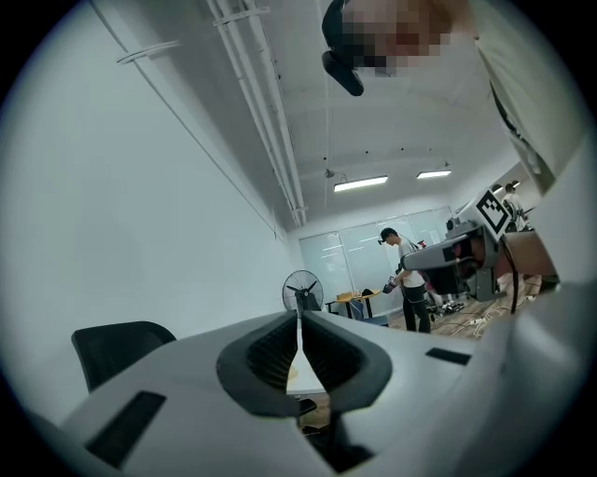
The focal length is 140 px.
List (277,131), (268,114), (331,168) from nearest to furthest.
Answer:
(268,114) → (277,131) → (331,168)

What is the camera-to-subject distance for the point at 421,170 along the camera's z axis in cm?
343.4

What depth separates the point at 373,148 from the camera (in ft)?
9.71

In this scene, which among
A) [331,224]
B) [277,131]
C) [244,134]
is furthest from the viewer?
[331,224]

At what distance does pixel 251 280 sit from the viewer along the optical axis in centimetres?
124.7

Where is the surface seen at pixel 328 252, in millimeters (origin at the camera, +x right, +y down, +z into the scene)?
(865, 364, 3807)

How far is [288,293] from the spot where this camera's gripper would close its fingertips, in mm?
2357

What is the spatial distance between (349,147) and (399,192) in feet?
7.84

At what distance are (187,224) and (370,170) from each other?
4.23 meters

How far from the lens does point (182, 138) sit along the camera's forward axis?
1.954ft

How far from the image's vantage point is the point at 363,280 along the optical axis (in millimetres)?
3456

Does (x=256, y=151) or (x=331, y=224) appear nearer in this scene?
(x=256, y=151)

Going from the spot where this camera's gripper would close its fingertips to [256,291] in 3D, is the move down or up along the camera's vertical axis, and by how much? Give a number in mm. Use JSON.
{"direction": "down", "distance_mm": 451}

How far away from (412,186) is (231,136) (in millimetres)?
5351

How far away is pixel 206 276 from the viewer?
2.281 feet

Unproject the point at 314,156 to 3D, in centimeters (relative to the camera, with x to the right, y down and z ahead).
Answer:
(42.1, -201.6, 310.6)

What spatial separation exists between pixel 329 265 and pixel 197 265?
341.5cm

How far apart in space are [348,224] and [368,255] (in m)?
1.04

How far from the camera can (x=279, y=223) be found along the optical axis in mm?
3360

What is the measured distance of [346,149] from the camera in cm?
296.9

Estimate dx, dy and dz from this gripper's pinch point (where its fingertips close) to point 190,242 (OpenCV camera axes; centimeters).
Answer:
(-56.2, -3.8, 51.9)

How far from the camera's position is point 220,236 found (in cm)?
92.1

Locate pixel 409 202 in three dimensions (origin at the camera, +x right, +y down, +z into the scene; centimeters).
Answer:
(362.5, -120.3, 374.5)

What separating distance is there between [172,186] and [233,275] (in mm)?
707

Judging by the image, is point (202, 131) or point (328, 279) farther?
point (328, 279)

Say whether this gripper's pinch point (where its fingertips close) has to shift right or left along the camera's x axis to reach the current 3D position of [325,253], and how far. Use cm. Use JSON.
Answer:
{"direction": "right", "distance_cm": 75.4}
